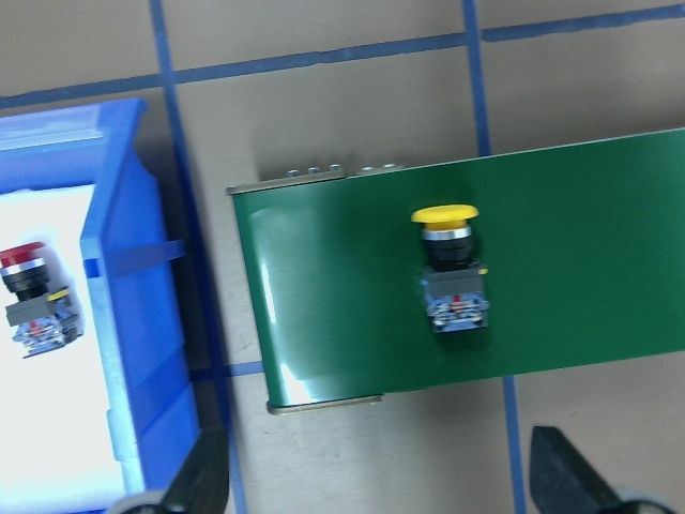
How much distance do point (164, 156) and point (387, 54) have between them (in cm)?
19.4

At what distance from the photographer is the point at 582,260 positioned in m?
0.335

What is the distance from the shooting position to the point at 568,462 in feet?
0.403

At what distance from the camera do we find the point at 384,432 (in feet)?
1.388

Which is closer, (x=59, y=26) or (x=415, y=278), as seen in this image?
(x=415, y=278)

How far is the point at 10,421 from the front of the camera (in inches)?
15.25

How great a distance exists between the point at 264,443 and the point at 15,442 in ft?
0.639

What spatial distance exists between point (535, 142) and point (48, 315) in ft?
1.268

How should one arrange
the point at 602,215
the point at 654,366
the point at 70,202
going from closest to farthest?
the point at 602,215
the point at 70,202
the point at 654,366

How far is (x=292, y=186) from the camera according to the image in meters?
0.329

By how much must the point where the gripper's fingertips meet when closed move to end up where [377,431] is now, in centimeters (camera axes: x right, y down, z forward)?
(1.5, 8.9, 26.3)

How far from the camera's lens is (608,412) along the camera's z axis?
42.1 cm

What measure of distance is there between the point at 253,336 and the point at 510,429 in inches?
9.12

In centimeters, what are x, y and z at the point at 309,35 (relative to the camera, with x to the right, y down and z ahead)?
(-2.8, -17.3, 38.6)

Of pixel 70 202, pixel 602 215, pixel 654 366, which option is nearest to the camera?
pixel 602 215

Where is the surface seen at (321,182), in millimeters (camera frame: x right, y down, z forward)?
(-16, -51, 329)

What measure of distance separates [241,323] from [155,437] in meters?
0.112

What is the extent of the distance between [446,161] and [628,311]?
0.558 feet

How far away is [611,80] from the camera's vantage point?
39.0 cm

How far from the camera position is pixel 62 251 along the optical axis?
1.223 ft

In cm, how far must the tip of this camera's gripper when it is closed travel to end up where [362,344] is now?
18.1

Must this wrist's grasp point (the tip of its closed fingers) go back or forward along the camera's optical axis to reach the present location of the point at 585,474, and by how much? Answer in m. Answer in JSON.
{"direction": "back", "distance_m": 0.044}

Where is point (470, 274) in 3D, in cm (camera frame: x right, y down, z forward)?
(8.0, 1.0, 31.9)

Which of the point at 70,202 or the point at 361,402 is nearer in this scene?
the point at 361,402

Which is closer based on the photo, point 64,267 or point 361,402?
point 361,402

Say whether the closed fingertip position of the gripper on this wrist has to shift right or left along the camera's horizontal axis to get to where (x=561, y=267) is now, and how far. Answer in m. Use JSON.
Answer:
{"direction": "right", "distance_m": 0.133}

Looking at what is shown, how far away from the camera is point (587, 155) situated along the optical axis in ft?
1.072
